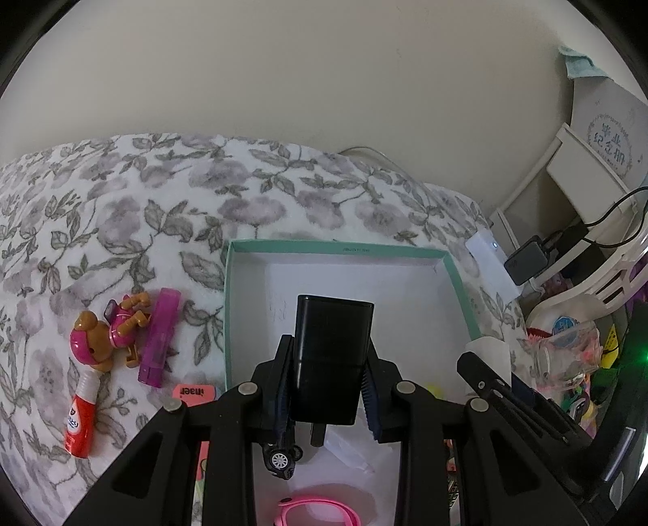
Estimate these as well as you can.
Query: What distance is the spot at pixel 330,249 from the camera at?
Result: About 22.2 cm from the camera.
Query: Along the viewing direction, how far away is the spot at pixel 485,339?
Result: It's roughly 15.7 cm from the lens.
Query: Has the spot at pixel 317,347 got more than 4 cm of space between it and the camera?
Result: yes
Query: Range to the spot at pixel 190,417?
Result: I'd say 6.4 cm.
